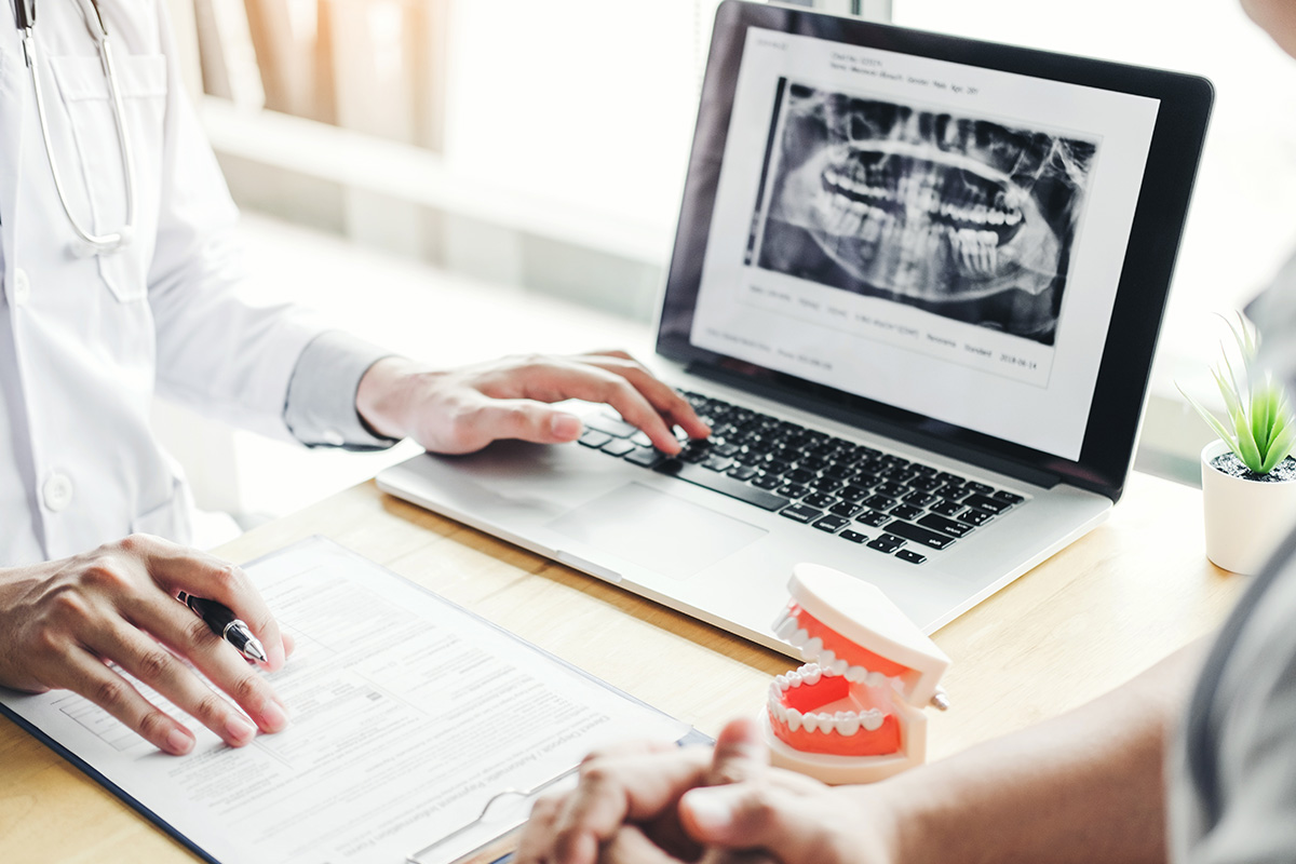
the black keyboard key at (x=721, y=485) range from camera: 39.2 in
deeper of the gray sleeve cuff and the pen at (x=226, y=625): the gray sleeve cuff
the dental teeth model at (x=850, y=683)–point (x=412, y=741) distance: 7.7 in
